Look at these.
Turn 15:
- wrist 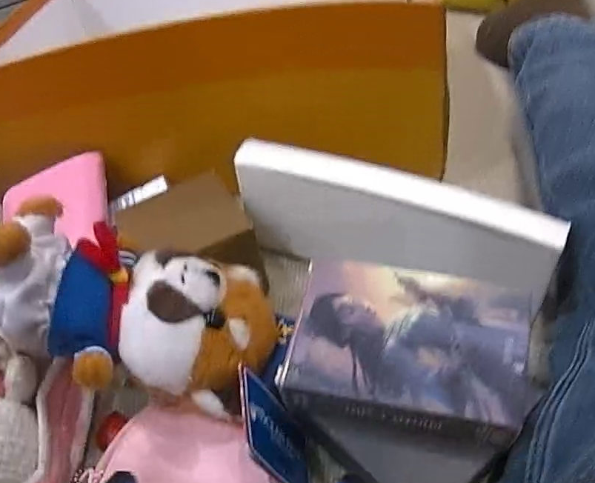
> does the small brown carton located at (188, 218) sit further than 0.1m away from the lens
Yes.
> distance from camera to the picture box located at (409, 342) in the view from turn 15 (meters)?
The depth is 0.182m.
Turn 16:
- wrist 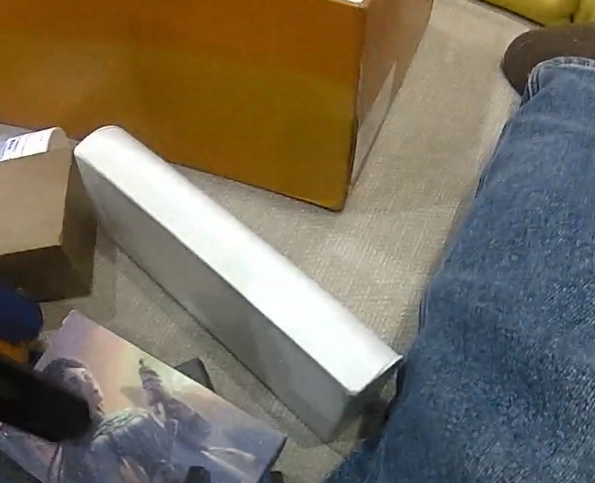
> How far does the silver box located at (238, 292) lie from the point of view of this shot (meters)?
The depth is 0.182m.
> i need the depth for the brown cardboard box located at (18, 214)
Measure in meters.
Maybe 0.218m.
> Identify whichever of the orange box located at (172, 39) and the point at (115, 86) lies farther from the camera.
It would be the point at (115, 86).
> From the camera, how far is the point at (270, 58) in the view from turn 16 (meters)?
It's about 0.209m away.
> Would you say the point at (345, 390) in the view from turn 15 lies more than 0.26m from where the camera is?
No.
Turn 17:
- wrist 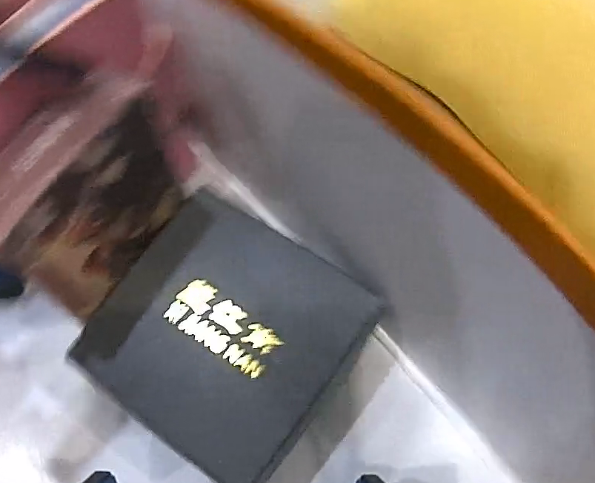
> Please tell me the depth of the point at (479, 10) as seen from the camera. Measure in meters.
Depth: 0.209m.
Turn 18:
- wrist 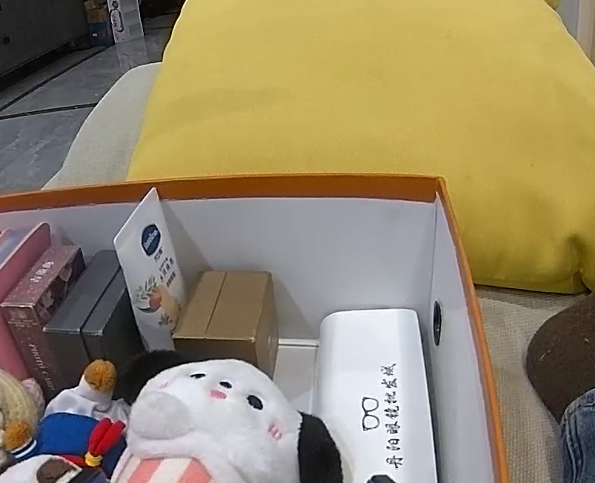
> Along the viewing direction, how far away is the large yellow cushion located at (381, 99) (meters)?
I'd say 0.370m.
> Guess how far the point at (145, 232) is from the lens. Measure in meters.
Depth: 0.266m.
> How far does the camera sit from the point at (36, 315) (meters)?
That's 0.249m.
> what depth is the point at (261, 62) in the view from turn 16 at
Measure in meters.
The depth is 0.212m.
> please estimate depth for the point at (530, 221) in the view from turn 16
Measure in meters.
Depth: 0.173m.
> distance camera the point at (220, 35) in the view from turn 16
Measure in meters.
I'd estimate 0.207m.
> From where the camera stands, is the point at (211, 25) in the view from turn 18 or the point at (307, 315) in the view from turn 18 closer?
Should be the point at (307, 315) in the view from turn 18.
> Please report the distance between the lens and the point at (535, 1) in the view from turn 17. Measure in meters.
It's about 0.197m away.
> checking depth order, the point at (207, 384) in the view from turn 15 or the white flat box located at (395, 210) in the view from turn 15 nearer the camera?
The point at (207, 384) in the view from turn 15 sits closer.
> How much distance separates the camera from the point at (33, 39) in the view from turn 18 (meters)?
It's roughly 2.646m from the lens.
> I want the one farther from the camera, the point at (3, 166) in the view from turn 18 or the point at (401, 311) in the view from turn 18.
The point at (3, 166) in the view from turn 18, by depth.
